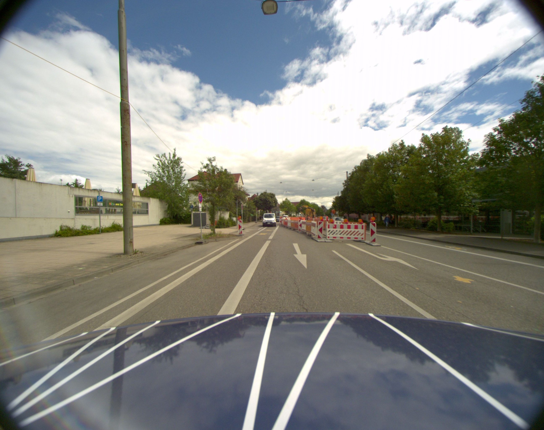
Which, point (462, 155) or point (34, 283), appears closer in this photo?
point (34, 283)

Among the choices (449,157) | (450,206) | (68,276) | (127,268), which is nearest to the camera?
(68,276)

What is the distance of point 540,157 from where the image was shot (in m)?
10.1

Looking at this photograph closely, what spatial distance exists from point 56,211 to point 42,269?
10.9m

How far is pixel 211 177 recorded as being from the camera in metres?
13.5

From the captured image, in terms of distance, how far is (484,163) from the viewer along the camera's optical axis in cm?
1101

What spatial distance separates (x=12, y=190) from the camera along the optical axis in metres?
10.7

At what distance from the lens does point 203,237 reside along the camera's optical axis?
12.9 meters

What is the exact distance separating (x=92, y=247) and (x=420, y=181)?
22.2m

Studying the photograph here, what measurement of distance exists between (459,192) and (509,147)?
4327 mm

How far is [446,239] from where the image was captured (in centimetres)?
1297

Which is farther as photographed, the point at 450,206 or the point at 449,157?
the point at 449,157

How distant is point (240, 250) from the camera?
30.9 feet

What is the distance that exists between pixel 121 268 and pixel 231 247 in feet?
16.3

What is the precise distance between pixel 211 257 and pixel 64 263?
15.2 ft

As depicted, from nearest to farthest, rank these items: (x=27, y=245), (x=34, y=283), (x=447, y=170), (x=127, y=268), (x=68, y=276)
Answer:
(x=34, y=283) < (x=68, y=276) < (x=127, y=268) < (x=27, y=245) < (x=447, y=170)

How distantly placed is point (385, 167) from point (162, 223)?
99.7 feet

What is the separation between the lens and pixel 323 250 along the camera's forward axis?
9.32 m

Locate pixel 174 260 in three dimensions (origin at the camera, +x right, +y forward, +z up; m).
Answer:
(-3.84, 7.45, -1.70)

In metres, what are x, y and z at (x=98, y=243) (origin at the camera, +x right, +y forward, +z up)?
(-9.36, 10.27, -1.43)

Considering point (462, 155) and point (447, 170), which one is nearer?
point (447, 170)

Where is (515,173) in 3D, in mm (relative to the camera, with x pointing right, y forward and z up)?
(12417, 9794, 2235)

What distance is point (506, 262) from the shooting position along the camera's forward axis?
7.31m
